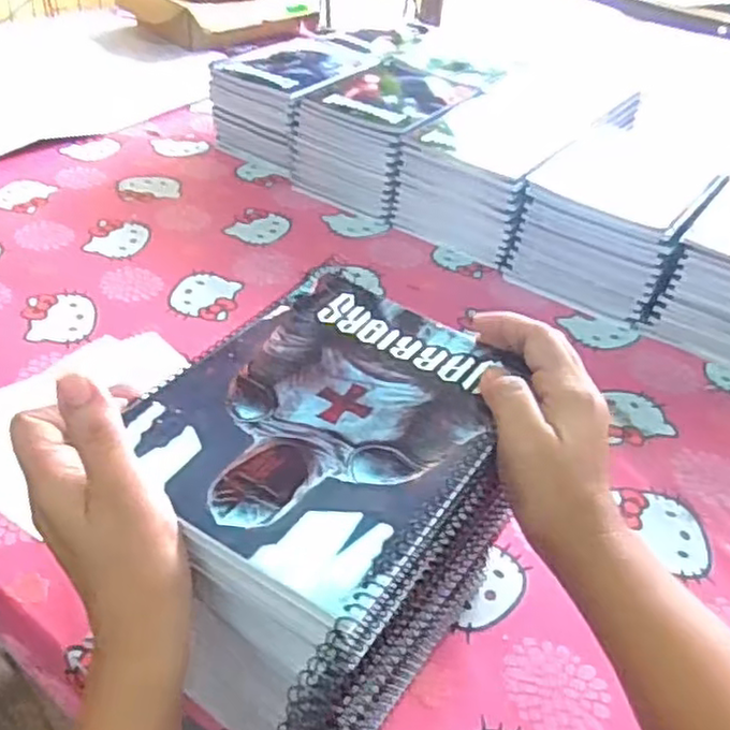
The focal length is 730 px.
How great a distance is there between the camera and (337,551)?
0.30m

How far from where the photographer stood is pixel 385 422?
361 millimetres

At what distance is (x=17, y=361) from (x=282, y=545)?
18.48 inches

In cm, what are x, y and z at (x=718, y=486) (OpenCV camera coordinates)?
(29.4, 10.2, 62.5)

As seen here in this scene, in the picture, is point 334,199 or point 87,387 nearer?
point 87,387

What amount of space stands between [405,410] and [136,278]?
51.2 cm

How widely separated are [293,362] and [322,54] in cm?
83.7

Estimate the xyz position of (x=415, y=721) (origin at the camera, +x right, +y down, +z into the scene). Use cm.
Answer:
(3.1, 21.8, 45.0)

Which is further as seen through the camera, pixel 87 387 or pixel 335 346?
pixel 335 346

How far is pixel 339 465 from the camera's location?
1.099ft

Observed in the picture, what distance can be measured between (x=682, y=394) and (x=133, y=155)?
0.77 m

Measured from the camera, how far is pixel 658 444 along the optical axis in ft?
2.19

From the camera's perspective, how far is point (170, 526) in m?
0.30

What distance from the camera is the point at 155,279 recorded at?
2.581 feet

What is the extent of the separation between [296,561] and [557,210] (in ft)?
2.00

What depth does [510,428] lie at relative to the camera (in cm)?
35.2

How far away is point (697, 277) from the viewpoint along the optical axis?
2.463 feet

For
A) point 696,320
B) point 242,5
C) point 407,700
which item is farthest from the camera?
point 242,5

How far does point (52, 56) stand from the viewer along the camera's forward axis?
1.30 metres

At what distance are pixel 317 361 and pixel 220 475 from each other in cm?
9.2

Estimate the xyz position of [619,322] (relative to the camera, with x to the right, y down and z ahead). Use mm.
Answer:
(276, -46, 807)

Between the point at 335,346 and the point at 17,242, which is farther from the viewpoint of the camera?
the point at 17,242

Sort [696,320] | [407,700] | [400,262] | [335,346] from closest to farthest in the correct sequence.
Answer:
[335,346] → [407,700] → [696,320] → [400,262]
